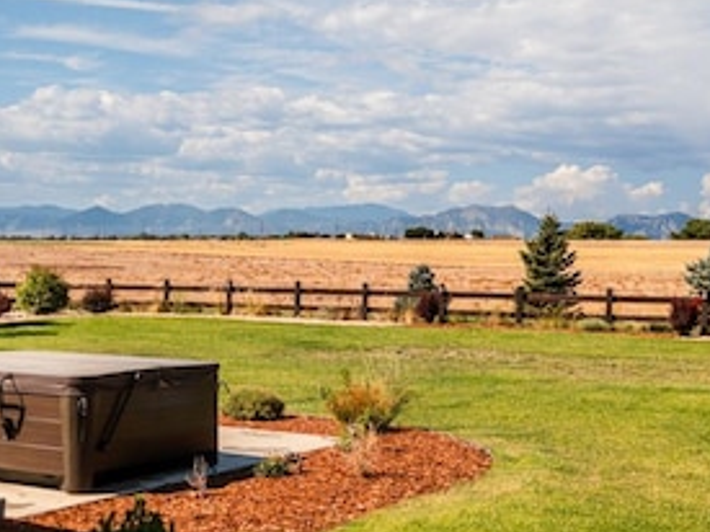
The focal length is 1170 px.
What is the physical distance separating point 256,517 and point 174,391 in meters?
1.66

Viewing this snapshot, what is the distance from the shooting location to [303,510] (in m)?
8.49

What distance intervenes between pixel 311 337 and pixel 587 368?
21.9 ft

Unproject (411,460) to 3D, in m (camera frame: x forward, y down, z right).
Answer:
(10.43, 1.70, 0.48)

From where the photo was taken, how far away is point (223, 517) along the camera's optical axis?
814cm

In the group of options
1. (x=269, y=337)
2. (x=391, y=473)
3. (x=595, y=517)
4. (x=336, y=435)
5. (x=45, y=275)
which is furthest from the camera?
(x=45, y=275)

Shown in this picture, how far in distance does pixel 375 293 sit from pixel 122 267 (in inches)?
1244

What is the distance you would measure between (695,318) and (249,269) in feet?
106

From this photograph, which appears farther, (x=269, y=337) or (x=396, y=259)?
(x=396, y=259)

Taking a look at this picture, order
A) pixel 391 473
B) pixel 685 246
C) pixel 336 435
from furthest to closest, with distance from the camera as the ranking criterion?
pixel 685 246 → pixel 336 435 → pixel 391 473

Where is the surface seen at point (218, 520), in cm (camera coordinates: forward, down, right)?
(806, 174, -94)

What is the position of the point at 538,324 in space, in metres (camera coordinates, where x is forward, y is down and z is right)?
(27.10, 1.30, 4.10)

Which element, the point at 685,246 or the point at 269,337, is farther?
the point at 685,246

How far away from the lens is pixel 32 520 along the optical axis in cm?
778

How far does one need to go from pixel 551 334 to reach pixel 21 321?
12.0 m

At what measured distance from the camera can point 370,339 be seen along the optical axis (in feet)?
77.9

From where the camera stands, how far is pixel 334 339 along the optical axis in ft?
77.3

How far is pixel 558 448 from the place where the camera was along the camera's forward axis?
1136cm

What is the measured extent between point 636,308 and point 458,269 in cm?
1884

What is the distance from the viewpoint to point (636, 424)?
510 inches

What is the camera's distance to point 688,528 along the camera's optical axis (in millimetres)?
8050

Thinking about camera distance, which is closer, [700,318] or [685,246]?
[700,318]

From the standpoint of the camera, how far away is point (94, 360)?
9674 millimetres
